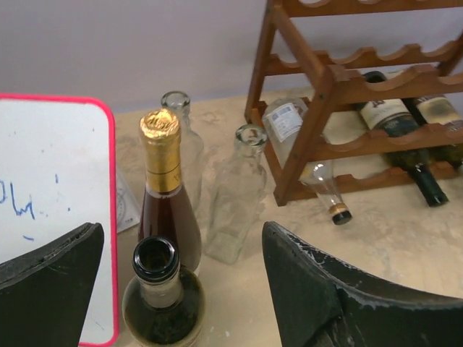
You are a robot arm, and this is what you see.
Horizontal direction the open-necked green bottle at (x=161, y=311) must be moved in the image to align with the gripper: right.
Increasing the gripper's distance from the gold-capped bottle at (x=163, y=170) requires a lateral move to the right.
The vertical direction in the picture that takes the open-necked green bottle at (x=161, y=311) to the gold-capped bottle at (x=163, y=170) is up.
